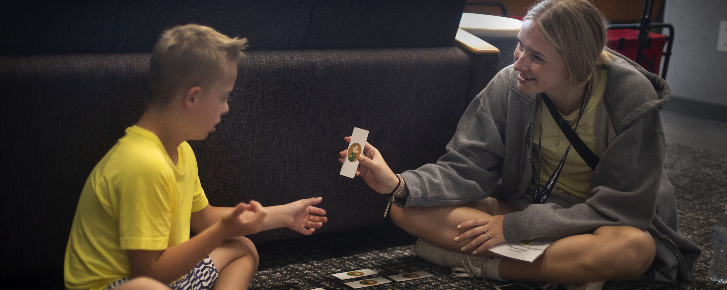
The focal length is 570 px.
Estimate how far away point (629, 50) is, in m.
3.453
